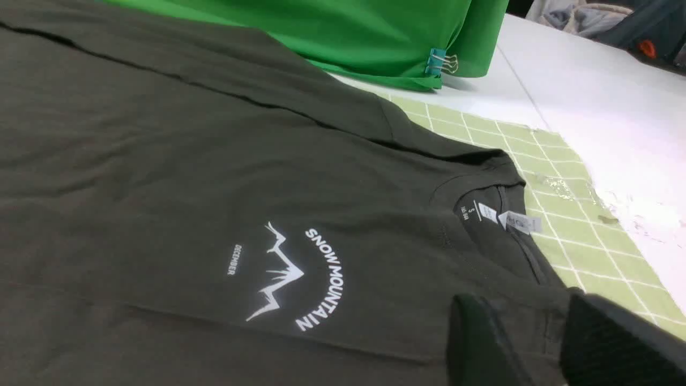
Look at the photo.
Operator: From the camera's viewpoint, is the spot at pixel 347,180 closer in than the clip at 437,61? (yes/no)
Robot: yes
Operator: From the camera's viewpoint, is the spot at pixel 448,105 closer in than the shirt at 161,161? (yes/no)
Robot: no
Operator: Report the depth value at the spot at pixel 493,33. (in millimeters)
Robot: 686 mm
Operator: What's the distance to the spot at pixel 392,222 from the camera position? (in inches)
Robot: 15.9 in
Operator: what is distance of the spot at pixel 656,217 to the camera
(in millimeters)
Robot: 540 mm
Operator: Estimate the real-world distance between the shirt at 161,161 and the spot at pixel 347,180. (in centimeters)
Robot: 15.7 cm
